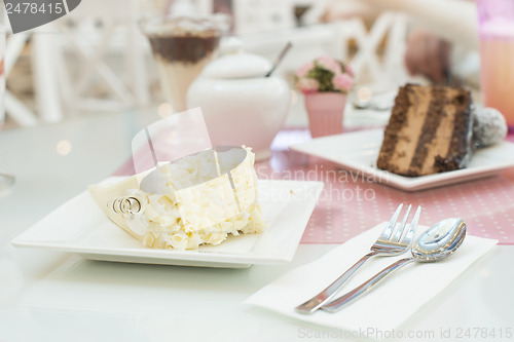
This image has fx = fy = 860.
> What's the depth of the white ceramic jar at pixel (241,100) in this frame?
It's roughly 82.3 cm from the lens.
> Give me the range from the camera to the silver spoon at pixel (420,253).
Maybe 55.7 cm.
> am i right that the white cloth napkin at pixel (384,293) is further from camera than point (423,130)
True or false?
false
> In this picture, how far from the camera is the slice of white cake at pixel (186,200)?
56.6 cm from the camera.
> What depth does the camera see the white rectangular plate at pixel (234,252) at?
Approximately 56.2 cm.
> Is the camera more than 44 cm away from the silver fork at pixel (377,249)? True or false?
true
> Which is nearer in depth, point (416,262) or point (345,196)?
It's point (416,262).
